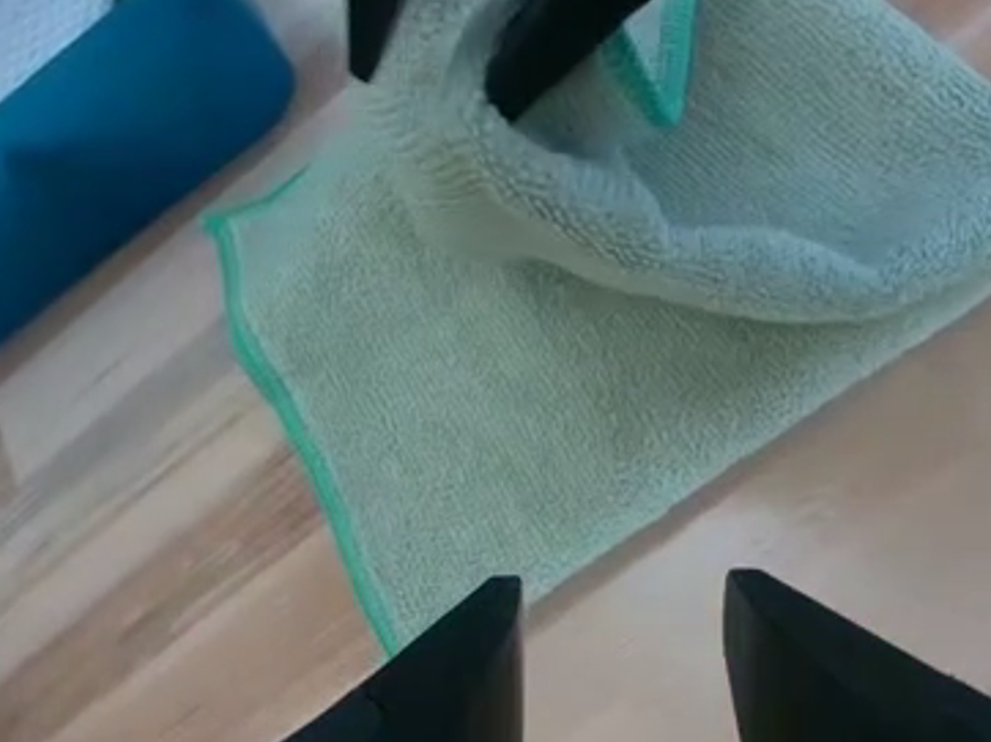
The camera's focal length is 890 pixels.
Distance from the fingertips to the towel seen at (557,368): 13.7 cm.
